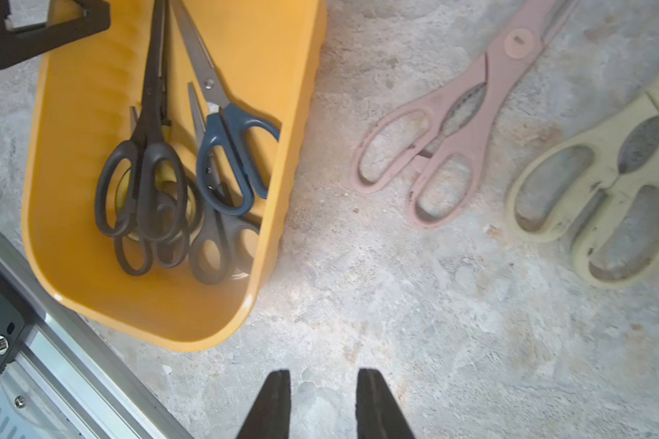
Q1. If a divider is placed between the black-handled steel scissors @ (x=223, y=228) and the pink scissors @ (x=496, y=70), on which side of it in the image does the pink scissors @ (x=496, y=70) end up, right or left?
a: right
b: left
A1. a

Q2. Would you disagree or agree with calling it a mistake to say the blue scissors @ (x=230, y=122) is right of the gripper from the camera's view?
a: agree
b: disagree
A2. a

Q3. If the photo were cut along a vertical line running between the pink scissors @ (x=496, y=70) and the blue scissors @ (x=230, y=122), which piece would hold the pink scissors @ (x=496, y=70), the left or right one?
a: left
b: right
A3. b

